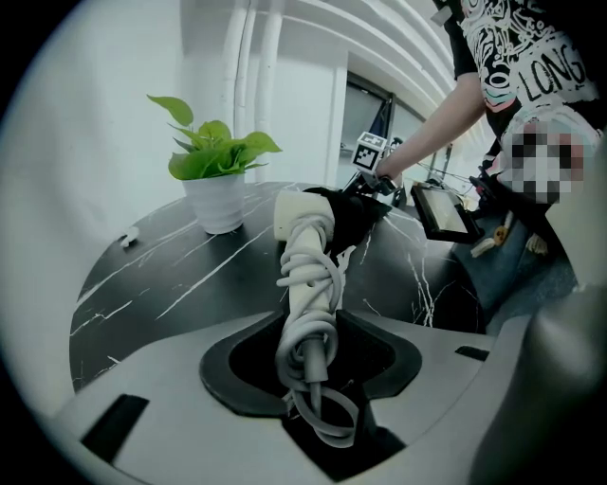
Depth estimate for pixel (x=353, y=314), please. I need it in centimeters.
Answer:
Approx. 9.5 cm.
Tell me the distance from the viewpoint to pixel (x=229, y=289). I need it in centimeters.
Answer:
Approx. 14.2 cm.
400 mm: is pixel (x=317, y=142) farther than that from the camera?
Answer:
Yes.
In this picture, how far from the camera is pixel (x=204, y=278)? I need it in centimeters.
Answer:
Approx. 15.0 cm.
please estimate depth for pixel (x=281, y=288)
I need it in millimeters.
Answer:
Approx. 151 mm.
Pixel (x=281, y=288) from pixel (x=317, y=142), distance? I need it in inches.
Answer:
Approx. 44.3 in.
